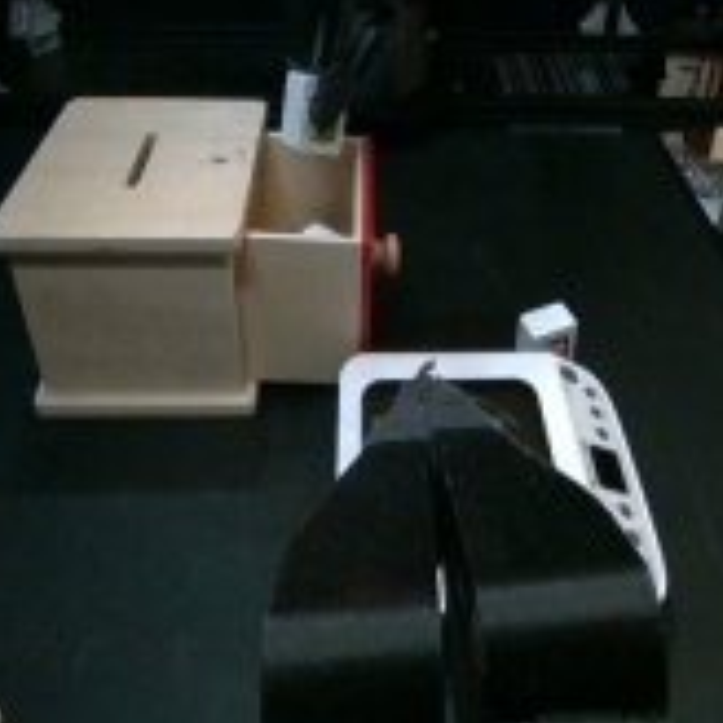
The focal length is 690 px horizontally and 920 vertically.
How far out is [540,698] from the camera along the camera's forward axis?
6.5cm

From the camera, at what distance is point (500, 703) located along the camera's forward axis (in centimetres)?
6.5

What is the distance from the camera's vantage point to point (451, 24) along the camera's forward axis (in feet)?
3.102

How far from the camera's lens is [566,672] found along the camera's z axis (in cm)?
6.5

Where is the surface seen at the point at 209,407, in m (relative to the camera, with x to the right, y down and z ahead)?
(-0.114, 0.026, 0.535)

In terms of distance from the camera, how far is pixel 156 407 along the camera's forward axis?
1.765ft

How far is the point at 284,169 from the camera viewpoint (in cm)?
56.3

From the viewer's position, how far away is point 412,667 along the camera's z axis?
0.218 feet

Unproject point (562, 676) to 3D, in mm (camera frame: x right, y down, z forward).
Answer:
(19, 22, 65)

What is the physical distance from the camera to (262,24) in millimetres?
954

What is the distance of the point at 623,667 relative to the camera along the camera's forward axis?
0.065 m
